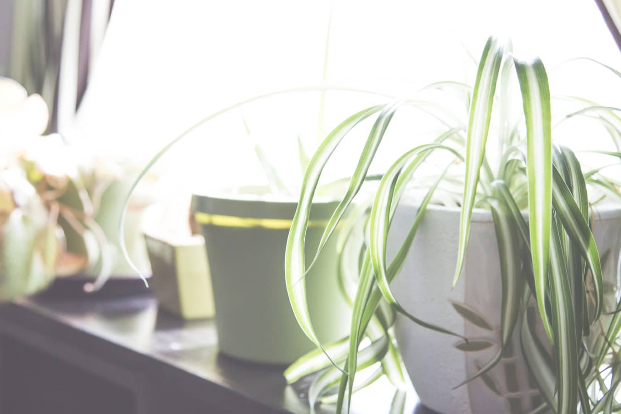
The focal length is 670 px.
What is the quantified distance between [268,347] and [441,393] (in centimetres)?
19

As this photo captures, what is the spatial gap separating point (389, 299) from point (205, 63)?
40.7 inches

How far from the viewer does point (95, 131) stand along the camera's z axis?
159 cm

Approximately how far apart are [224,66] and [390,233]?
0.87 m

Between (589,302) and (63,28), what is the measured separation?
1.34 meters

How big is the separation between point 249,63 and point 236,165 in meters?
0.20

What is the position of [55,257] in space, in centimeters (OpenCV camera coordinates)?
(-34, 7, 87)

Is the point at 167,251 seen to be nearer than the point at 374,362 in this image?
No

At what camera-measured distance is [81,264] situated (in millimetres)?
911

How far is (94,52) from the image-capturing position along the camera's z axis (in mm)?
1386

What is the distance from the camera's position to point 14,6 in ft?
5.85

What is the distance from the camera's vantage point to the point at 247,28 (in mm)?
1266

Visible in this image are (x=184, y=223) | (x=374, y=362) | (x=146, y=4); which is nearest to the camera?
(x=374, y=362)

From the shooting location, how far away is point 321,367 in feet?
1.99

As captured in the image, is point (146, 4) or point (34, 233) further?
point (146, 4)

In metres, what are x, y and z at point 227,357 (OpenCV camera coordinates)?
(-0.09, 0.16, 0.70)

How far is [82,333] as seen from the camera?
2.57ft

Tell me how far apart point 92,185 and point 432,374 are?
579mm

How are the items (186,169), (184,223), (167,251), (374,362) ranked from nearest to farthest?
(374,362), (167,251), (184,223), (186,169)

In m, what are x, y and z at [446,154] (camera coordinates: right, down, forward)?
(0.13, -0.05, 0.67)

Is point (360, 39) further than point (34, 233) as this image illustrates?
Yes

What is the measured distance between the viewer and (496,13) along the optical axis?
868 millimetres

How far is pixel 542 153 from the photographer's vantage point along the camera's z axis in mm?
409
